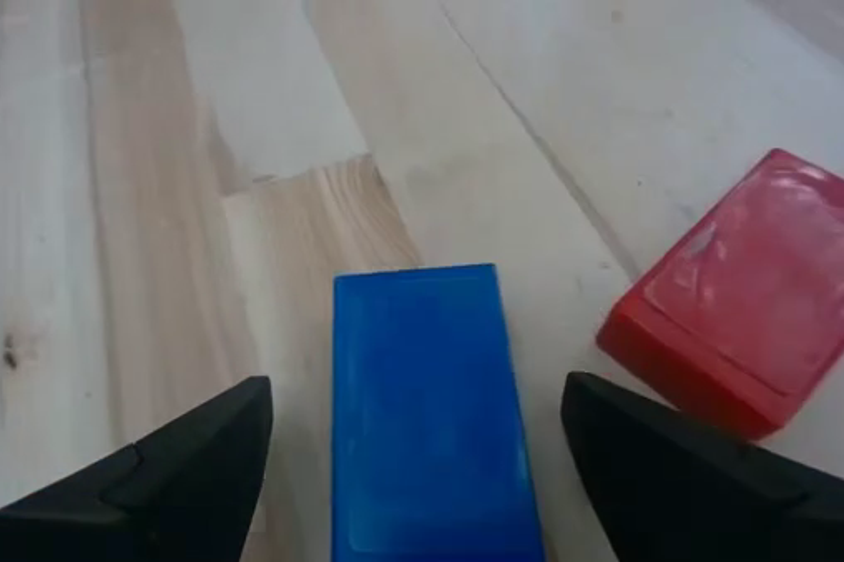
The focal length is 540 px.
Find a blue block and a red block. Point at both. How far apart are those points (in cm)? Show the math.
Blue block: pixel (436, 534), depth ≈ 8.6 cm
Red block: pixel (731, 326), depth ≈ 10.0 cm
Difference across the image ≈ 6.6 cm
Depth difference = 10.0 − 8.6 = 1.4 cm
Straight-line distance = √(difference across the image² + depth difference²) = √(6.6² + 1.4²) = 6.7 cm
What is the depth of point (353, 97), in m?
0.167
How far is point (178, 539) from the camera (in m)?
0.067
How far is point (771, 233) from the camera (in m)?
0.110
